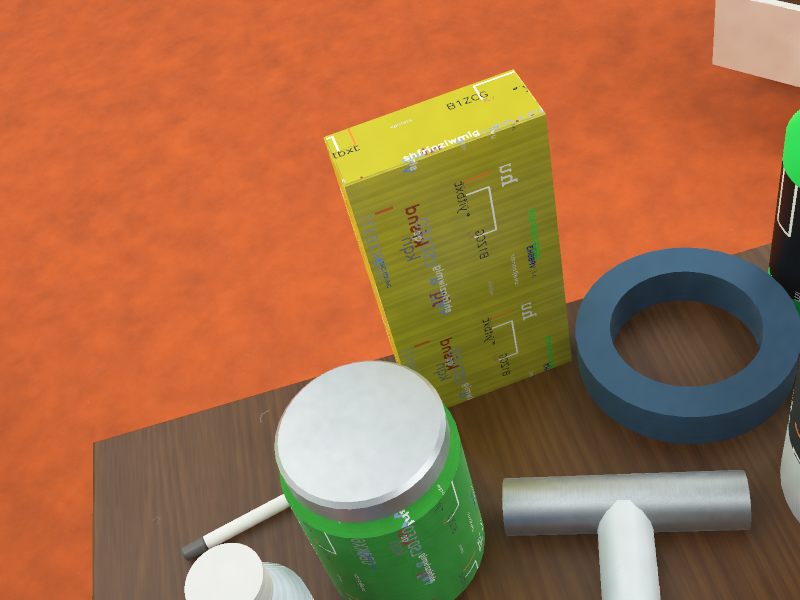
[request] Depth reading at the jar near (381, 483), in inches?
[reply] 15.0
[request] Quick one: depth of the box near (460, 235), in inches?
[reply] 17.3
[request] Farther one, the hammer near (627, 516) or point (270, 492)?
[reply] point (270, 492)
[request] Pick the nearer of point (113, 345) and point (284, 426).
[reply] point (284, 426)
